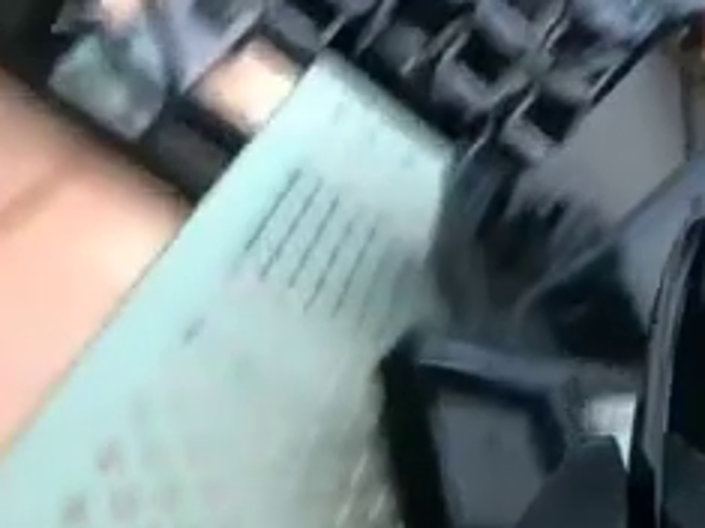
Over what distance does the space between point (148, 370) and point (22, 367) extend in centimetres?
19.0

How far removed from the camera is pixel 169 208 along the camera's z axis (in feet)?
1.72

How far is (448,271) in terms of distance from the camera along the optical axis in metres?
0.32

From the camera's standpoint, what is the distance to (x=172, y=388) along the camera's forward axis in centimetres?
24.0

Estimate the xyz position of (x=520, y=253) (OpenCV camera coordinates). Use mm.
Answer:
(61, -4, 343)

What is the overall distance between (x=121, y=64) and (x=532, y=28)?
1595 mm

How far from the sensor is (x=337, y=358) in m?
0.28

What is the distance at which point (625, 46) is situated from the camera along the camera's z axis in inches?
77.03

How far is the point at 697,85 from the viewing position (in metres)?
2.09

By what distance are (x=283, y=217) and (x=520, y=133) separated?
1.86m

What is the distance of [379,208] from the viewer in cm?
33.8

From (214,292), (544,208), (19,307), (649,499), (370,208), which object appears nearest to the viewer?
(649,499)

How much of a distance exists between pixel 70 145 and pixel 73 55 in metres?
0.05

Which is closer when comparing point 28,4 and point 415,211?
point 415,211

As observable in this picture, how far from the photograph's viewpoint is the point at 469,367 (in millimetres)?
266

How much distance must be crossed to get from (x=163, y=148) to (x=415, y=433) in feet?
1.02

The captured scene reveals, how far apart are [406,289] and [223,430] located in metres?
0.09

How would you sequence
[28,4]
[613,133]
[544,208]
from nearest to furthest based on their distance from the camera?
1. [544,208]
2. [28,4]
3. [613,133]

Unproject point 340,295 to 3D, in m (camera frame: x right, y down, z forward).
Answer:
(-0.002, 0.010, 0.295)

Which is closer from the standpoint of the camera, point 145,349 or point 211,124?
point 145,349

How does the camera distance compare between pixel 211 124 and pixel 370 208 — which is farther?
pixel 211 124

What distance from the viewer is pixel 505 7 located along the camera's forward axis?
2.01 m

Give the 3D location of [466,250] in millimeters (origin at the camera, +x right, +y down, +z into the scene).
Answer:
(40, -4, 328)
